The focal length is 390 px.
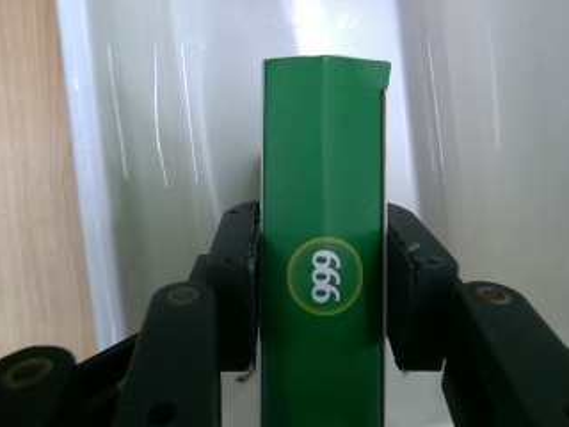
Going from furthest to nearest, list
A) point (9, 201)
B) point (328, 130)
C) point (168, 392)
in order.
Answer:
point (9, 201) → point (328, 130) → point (168, 392)

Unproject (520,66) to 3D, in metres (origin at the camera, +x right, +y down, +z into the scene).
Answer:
(0.149, -0.093, 0.243)

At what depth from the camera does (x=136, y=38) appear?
215 millimetres

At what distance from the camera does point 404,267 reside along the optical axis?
7.8cm

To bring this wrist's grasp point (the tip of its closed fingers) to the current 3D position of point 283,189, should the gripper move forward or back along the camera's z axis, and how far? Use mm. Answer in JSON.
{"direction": "back", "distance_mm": 28}

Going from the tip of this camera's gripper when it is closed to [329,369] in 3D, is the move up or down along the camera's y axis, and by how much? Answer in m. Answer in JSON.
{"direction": "down", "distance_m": 0.028}

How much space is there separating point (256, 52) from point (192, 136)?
62 mm

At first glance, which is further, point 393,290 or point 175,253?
point 175,253

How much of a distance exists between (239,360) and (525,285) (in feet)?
0.753

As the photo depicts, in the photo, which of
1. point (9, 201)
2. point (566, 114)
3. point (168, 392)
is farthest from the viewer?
point (566, 114)

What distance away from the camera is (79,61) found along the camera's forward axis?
0.700 ft

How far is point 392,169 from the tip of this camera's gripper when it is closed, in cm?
13.7

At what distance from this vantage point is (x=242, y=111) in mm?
224

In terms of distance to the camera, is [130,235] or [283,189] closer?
[283,189]

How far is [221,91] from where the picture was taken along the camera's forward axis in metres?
0.222

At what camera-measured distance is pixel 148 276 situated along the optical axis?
0.721 ft

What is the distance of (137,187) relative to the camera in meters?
0.217

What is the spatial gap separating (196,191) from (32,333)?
12.0 centimetres

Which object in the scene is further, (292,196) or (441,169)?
(441,169)

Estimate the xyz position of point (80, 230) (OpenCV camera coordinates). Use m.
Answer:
(-0.115, 0.010, 0.217)

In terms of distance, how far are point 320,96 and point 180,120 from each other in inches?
6.11

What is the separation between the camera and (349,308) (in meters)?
0.084

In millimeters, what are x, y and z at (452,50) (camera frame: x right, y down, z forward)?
(104, -101, 238)

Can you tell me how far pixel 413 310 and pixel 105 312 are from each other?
0.193 metres

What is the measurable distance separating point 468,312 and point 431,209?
0.589ft

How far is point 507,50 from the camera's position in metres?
0.242

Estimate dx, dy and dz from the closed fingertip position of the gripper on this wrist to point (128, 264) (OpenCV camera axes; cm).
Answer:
(-9.7, 2.2, 10.6)
